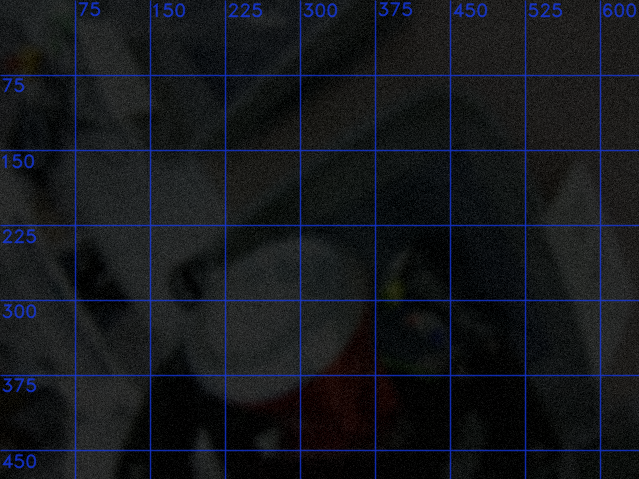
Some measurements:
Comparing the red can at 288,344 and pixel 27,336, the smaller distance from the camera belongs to the red can at 288,344.
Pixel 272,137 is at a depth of 318 millimetres.
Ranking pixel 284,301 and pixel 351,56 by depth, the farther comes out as pixel 351,56.
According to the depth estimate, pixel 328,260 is 99 millimetres from the camera.
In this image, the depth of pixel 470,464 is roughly 255 millimetres.
